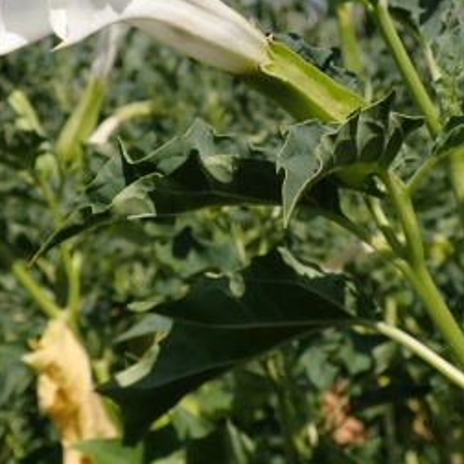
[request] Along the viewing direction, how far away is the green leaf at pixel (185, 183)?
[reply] 37.5 cm
